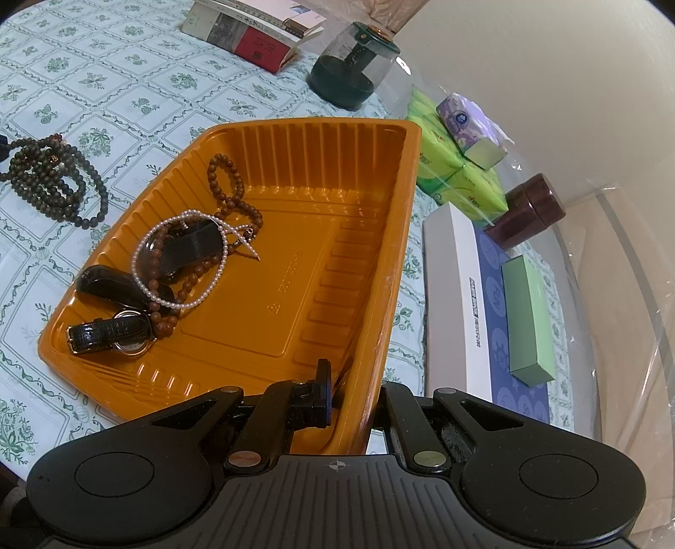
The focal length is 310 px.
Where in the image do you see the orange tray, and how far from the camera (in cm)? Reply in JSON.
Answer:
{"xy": [321, 237], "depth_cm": 24.1}

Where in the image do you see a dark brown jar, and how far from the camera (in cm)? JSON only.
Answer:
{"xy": [527, 211], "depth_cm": 53.6}

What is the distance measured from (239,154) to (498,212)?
1.508 ft

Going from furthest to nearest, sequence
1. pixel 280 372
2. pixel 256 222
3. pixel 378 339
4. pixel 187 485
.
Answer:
pixel 256 222 → pixel 280 372 → pixel 378 339 → pixel 187 485

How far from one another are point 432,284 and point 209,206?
27.8 cm

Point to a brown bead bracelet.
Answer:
(228, 182)

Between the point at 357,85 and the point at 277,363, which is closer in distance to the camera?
the point at 277,363

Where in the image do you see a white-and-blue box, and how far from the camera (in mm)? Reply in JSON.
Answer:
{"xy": [473, 321], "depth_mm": 342}

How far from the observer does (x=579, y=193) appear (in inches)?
48.09

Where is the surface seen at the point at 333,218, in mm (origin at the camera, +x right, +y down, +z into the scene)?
(-3, -61, 254)

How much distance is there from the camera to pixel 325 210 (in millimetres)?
261

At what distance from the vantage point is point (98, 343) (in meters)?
0.144

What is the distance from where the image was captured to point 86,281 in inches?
5.94

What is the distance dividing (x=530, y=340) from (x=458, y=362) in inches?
5.36

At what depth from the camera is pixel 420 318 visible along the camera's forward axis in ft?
1.215

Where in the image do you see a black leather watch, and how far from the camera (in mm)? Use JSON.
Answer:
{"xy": [112, 334], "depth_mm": 154}

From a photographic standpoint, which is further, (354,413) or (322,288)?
(322,288)

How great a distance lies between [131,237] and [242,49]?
0.433m

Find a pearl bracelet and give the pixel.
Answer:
[182,262]

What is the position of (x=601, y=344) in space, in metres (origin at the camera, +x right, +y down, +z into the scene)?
(0.999, 0.194, 0.869)

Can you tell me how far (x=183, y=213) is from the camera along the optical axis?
0.222 m

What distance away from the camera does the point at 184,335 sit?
196mm

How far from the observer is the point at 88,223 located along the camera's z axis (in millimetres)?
199
